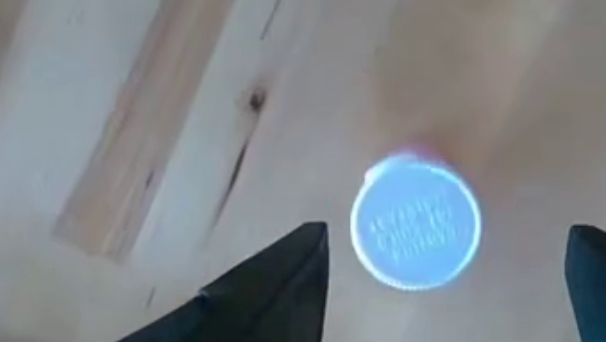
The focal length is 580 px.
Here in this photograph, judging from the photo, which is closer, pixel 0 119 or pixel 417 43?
pixel 417 43

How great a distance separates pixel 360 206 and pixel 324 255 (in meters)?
0.023

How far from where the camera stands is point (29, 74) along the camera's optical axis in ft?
0.605

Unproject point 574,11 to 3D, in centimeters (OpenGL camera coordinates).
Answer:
(7.8, 4.6, -15.4)

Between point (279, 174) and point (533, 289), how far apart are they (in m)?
0.085

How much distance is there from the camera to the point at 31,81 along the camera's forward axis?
185 millimetres

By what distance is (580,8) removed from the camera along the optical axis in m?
0.154

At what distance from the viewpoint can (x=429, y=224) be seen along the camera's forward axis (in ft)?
0.385

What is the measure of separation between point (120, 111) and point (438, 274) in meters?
0.111

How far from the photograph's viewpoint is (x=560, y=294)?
0.168 meters

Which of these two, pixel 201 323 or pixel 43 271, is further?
pixel 43 271

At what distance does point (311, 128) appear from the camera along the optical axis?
0.173 meters

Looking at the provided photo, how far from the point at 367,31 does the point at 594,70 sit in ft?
0.221

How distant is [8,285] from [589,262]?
0.175 m

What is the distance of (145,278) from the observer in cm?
18.9

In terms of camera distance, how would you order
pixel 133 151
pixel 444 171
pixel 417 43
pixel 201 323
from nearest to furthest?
pixel 201 323, pixel 444 171, pixel 417 43, pixel 133 151

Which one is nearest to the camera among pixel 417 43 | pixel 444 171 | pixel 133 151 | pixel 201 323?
pixel 201 323

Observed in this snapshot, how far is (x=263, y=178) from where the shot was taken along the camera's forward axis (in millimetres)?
178

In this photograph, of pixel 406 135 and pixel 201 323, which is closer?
pixel 201 323

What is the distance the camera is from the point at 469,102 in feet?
0.538

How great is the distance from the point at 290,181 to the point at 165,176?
0.038 m

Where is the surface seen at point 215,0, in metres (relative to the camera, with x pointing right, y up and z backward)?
(-0.025, 0.049, -0.173)

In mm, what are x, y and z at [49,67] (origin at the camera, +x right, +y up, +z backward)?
(-73, 31, -183)
